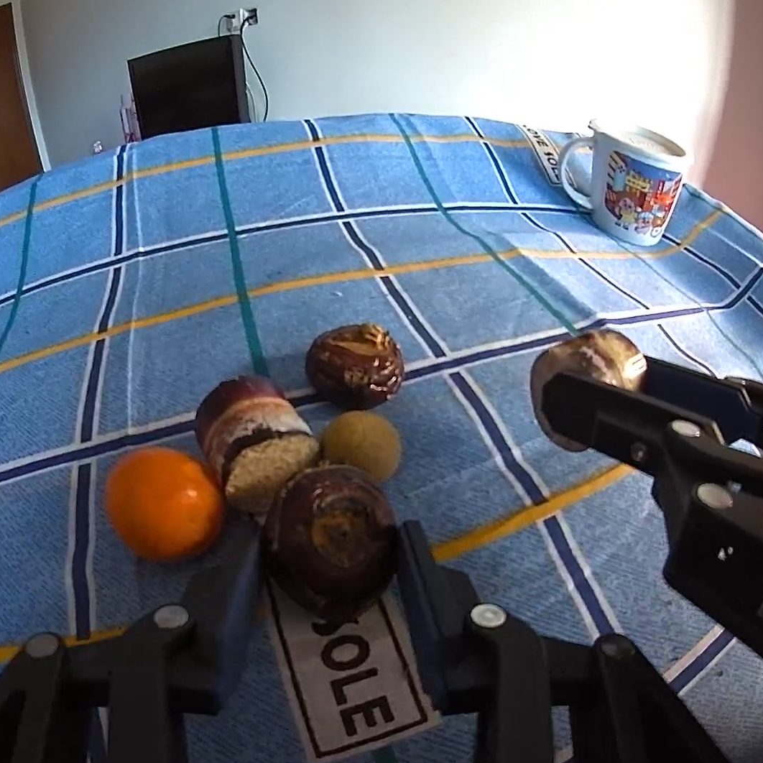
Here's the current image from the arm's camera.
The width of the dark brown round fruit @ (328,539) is 38mm.
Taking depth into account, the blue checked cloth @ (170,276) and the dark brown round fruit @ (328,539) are 202mm apart.
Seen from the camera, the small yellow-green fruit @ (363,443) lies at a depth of 133mm.
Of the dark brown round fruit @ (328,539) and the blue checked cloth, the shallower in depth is the dark brown round fruit.
